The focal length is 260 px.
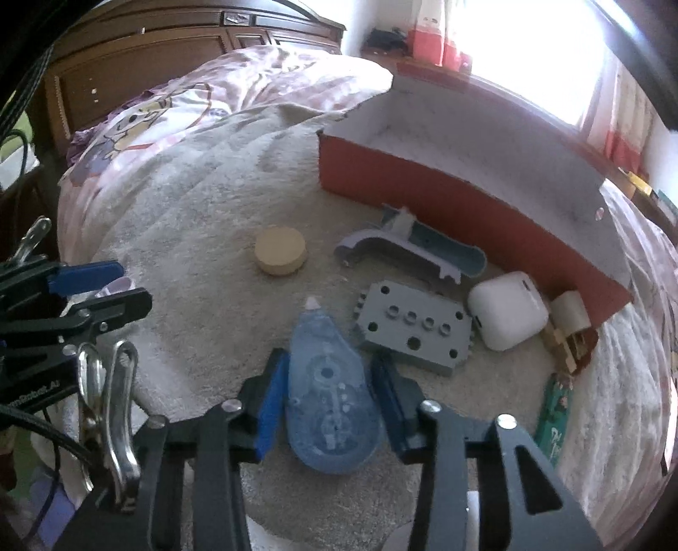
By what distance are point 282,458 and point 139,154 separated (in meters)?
0.389

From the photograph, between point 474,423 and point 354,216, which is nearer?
point 474,423

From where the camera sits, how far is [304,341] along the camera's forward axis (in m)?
0.118

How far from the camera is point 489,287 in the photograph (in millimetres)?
126

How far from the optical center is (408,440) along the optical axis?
68 millimetres

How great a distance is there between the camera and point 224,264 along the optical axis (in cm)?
15.6

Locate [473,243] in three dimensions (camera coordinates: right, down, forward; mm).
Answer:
(100, -31, 155)

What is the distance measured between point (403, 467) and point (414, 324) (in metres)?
0.072

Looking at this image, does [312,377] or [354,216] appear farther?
[354,216]

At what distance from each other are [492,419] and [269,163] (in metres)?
0.260

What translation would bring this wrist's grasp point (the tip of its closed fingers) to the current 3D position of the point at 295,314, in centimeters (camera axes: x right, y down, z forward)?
(-1.8, -2.3, 0.9)

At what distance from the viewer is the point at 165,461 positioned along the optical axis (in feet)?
0.169

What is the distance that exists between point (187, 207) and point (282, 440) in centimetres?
17.7

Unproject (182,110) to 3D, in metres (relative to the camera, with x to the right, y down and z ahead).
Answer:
(-0.255, -0.315, 0.322)

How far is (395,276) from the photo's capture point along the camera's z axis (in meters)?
0.151

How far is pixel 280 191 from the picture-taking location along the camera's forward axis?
194mm

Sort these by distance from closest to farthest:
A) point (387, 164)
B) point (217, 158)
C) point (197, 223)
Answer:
point (387, 164) → point (197, 223) → point (217, 158)

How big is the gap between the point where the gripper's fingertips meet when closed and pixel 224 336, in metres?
0.057

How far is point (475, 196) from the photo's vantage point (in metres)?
0.127

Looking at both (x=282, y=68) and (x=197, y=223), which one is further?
(x=282, y=68)

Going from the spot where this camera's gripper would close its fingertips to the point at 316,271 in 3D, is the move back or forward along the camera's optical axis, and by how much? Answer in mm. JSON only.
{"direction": "forward", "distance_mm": 24}

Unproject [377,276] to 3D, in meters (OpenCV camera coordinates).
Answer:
(0.029, -0.008, 0.151)

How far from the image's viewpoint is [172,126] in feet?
0.986

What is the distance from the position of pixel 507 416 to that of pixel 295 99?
0.482 meters

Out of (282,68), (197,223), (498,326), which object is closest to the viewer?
(498,326)

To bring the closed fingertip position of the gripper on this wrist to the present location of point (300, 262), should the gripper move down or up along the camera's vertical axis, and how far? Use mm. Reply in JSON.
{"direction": "up", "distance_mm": 53}

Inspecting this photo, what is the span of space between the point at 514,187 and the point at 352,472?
11.81 inches
